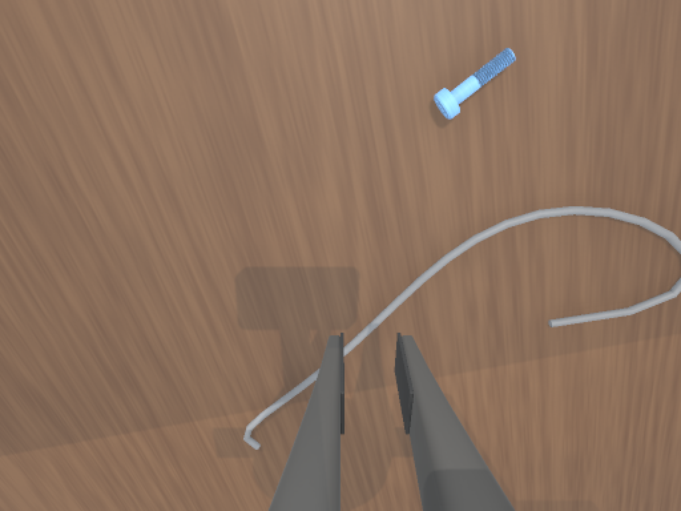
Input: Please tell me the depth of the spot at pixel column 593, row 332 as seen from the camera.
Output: 19.8 centimetres.
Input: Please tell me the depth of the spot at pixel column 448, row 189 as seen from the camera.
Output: 16.8 centimetres.
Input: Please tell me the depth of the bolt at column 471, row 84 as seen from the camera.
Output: 14.4 centimetres.
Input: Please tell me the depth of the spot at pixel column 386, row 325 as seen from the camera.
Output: 19.6 centimetres.
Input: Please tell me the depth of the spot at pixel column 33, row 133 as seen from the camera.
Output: 15.8 centimetres.
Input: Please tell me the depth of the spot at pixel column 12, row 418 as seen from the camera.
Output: 22.0 centimetres.
